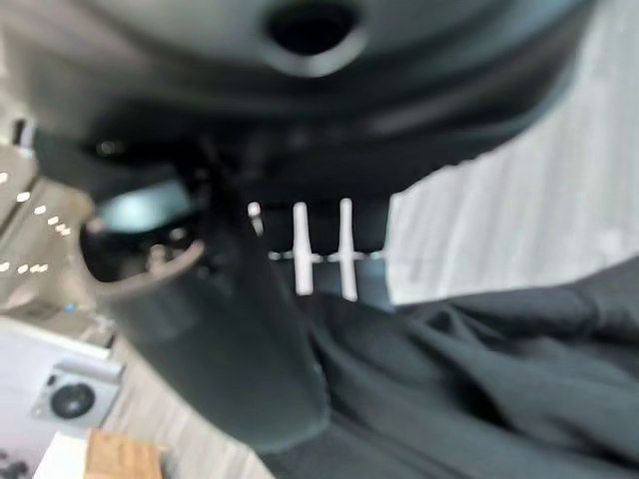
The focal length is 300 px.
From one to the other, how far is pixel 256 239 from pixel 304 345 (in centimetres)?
3.7

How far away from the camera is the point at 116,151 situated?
0.062 m

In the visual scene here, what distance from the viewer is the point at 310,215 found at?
116 mm

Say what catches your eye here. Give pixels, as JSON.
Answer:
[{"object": "black garment", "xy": [479, 389]}]

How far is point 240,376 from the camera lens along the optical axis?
7.7cm

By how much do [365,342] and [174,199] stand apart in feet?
0.280

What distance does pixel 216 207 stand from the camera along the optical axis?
0.067m

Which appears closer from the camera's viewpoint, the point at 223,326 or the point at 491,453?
the point at 223,326

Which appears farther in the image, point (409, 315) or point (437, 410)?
point (409, 315)

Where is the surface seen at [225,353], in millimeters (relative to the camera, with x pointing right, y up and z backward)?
(-22, -25, -73)

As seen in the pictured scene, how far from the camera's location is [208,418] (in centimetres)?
8.4

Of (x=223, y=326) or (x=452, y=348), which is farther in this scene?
(x=452, y=348)

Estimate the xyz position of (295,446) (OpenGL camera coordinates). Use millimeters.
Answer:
(-8, -65, -102)

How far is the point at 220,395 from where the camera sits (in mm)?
78

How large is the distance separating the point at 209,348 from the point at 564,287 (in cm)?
16.4

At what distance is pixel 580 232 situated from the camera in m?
0.664

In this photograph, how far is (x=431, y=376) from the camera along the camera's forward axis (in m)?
0.115

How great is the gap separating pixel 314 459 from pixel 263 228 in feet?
0.280
